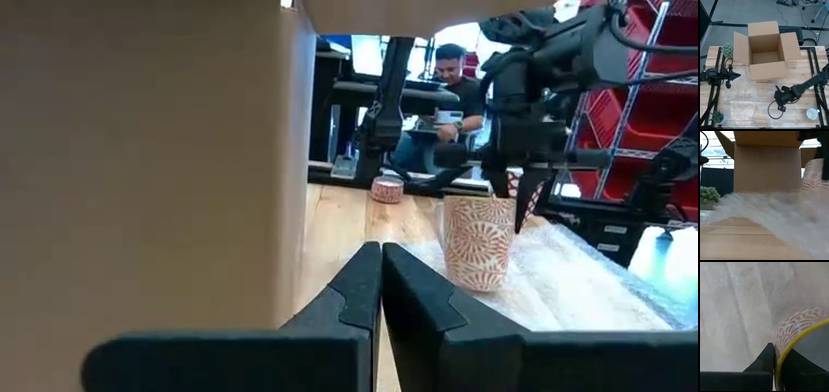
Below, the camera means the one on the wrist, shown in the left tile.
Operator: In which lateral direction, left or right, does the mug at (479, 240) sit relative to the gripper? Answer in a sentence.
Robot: In the photo, the mug at (479, 240) is found to the right of the gripper.
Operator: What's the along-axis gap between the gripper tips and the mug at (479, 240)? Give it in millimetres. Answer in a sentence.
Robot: Ignoring sideways offset, the mug at (479, 240) is ahead of the fingertips along the gripper's pointing direction by 264 mm.
